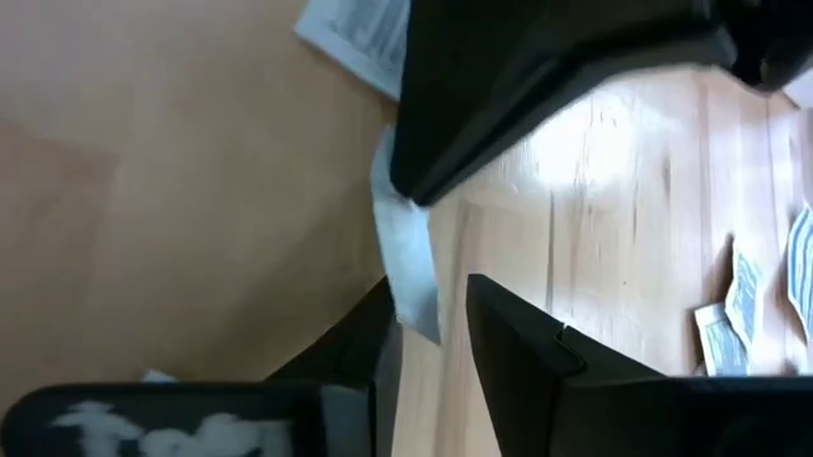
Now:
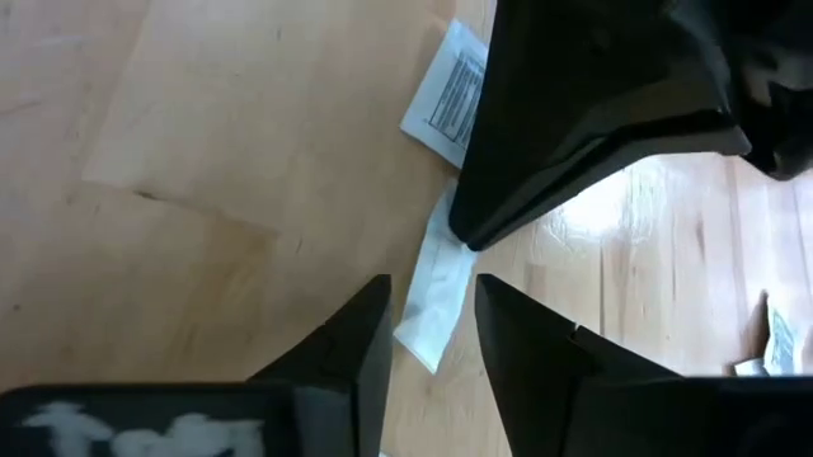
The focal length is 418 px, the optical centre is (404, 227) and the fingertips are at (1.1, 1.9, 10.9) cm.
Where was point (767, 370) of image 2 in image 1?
[728, 314]
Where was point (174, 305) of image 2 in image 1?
out of view
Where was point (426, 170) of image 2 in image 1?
[335, 89]
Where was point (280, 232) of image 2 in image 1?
[120, 159]
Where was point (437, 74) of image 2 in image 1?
out of view
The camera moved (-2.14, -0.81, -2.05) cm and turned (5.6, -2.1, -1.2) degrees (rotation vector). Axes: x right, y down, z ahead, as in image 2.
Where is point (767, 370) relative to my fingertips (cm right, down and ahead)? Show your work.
Match in image 1: (728, 314)
Lens distortion: small
With the camera's turn undone = (728, 314) rotated by (-5.6, 2.1, 1.2) degrees = (760, 368)
Parallax in x = 760 - 767 = -7 px, too small to triangulate
Estimated depth ≈ 22.1 cm
Right of the camera ≈ 19.5 cm
Down from the camera ≈ 7.7 cm
Offset = (right, down, depth) - fingertips = (19.5, 7.7, 22.1) - (1.1, 1.9, 10.9) = (18.4, 5.8, 11.2) cm
Between the fingers? no
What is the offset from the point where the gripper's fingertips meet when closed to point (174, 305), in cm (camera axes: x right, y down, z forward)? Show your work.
Match in image 1: out of view, so can't triangulate
Estimated depth ≈ 9.1 cm
Right of the camera = (x - centre x) × depth / focal length = (174 - 404) × 9.1 / 418 = -5.0 cm
Down from the camera = (y - centre y) × depth / focal length = (305 - 227) × 9.1 / 418 = 1.7 cm
Offset = (right, down, depth) - fingertips = (-5.0, 1.7, 9.1) - (1.1, 1.9, 10.9) = (-6.1, -0.2, -1.8) cm
Between the fingers? no
